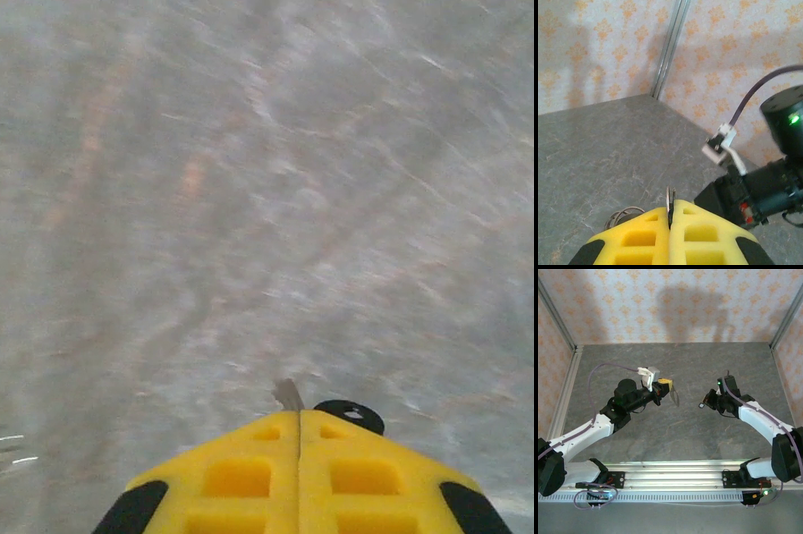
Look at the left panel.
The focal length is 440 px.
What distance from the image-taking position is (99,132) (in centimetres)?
31.4

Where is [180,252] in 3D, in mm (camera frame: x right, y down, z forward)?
(-50, -9, 266)

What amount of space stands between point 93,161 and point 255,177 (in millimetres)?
153

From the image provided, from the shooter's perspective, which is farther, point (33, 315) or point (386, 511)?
point (33, 315)

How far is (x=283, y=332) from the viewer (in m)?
0.219

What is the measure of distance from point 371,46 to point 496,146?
6.9 centimetres

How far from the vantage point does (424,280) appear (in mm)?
171

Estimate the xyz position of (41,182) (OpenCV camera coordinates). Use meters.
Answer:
(-0.183, -0.069, 0.375)

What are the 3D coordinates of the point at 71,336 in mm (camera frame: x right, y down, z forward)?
(-151, 54, 357)

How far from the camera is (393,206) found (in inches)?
7.00

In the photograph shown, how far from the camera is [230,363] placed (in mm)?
244

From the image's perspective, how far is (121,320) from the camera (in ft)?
1.020

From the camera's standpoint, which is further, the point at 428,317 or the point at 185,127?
the point at 185,127

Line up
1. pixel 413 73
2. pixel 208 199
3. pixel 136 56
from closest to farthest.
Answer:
pixel 413 73
pixel 208 199
pixel 136 56

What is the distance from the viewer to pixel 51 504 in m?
0.400

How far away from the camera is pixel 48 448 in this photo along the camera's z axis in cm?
39.6

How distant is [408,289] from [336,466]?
0.388 feet

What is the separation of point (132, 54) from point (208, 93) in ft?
0.261

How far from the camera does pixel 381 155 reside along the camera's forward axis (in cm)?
18.0

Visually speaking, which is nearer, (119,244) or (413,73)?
(413,73)

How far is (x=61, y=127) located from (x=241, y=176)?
0.635 ft

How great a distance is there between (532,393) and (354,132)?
0.123 metres

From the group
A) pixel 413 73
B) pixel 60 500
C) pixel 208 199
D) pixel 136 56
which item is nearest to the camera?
pixel 413 73
